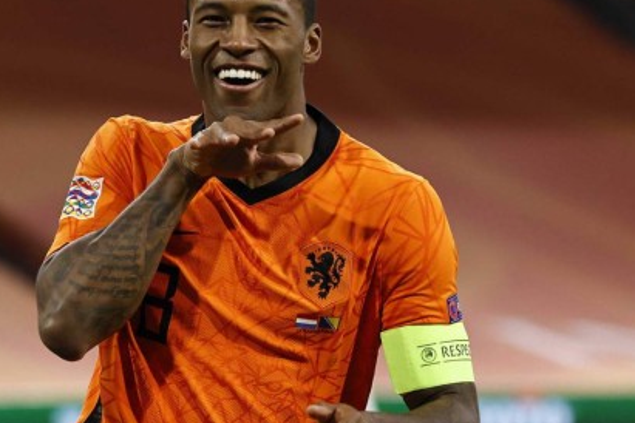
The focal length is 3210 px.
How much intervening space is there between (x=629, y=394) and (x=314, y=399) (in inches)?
626

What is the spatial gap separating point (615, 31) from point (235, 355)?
21827 mm

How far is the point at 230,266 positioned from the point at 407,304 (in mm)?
358

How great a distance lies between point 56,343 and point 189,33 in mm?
726

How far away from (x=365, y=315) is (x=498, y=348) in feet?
62.3

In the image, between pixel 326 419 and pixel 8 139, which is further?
pixel 8 139

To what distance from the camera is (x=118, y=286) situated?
577 centimetres

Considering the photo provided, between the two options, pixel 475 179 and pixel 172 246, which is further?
pixel 475 179

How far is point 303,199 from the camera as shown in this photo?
20.7 feet

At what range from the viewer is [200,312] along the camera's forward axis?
20.1ft

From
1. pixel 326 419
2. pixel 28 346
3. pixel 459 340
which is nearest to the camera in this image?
pixel 326 419

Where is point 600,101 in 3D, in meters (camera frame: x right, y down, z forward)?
(2.40, -0.94, 27.26)

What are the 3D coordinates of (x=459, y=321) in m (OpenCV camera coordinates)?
(0.28, 0.22, 6.40)

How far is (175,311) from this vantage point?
242 inches

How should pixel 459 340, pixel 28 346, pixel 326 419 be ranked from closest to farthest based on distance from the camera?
pixel 326 419, pixel 459 340, pixel 28 346

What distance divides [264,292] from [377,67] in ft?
67.3

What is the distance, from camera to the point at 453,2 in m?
27.1

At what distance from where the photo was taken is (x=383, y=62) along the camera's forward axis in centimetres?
2672

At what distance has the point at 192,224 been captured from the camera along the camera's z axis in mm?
6214

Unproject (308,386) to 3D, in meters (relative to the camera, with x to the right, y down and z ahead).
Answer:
(-0.02, 0.34, 6.20)

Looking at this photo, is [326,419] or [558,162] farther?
[558,162]

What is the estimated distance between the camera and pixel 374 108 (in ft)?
86.6

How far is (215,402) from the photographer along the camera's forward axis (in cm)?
608
